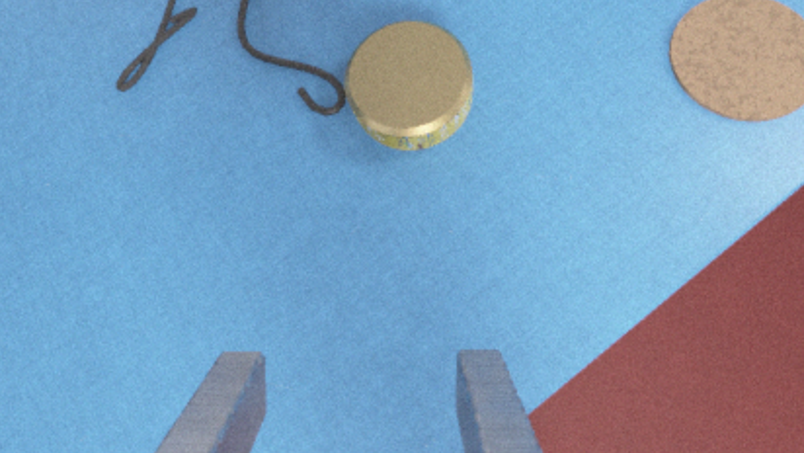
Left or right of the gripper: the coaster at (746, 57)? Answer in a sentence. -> To line up with the coaster at (746, 57), the gripper must shift right.
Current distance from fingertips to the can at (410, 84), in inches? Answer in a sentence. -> Measured from the fingertips, the can at (410, 84) is 8.3 in away.
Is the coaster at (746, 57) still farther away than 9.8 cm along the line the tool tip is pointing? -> yes
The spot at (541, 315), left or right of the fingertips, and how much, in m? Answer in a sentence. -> Taken left-right from the claw, the spot at (541, 315) is located 0.099 m right.
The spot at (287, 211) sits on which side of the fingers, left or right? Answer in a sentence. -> Measured against the claw, the spot at (287, 211) lies left.
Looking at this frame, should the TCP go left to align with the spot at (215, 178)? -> yes
